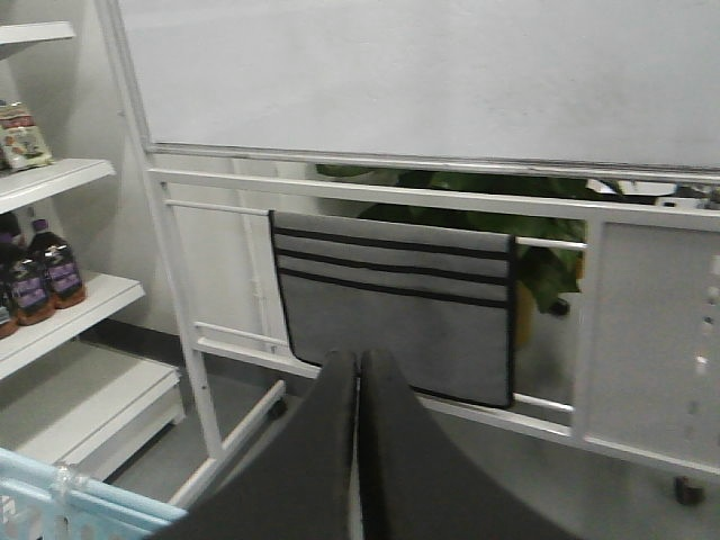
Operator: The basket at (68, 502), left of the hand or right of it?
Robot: left
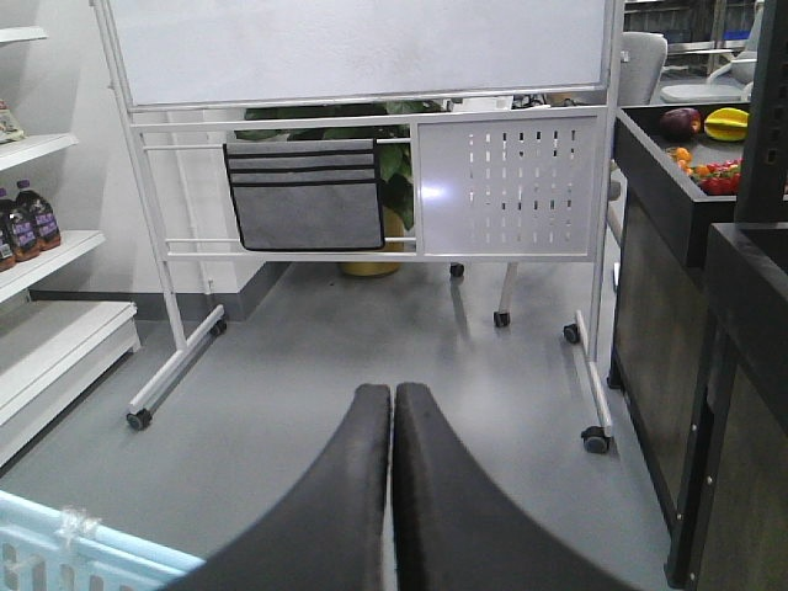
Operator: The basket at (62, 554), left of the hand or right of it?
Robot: left
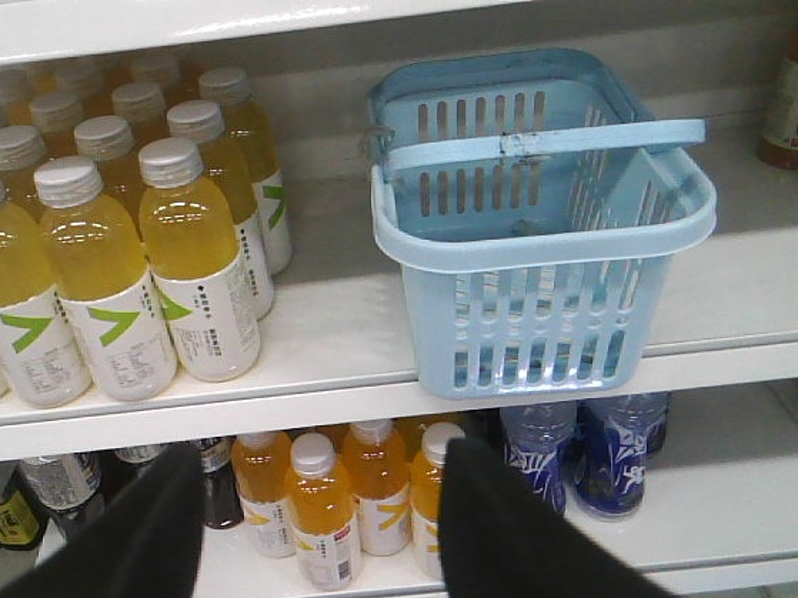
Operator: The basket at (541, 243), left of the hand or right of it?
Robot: right
